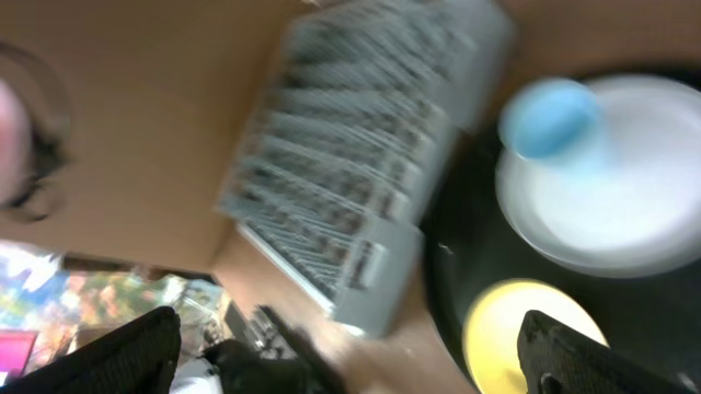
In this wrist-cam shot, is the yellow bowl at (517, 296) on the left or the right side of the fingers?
right

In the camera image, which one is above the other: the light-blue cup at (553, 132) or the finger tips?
the light-blue cup at (553, 132)

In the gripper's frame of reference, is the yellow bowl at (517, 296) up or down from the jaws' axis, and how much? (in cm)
down: 16.1

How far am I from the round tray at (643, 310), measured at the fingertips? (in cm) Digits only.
33.0

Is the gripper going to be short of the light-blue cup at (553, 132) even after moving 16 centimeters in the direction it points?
yes

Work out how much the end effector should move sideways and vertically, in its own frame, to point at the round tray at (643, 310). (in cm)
right: 25.0; down: 14.1

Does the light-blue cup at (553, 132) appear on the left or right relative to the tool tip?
right

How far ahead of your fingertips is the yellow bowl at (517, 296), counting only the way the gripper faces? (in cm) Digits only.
20.4

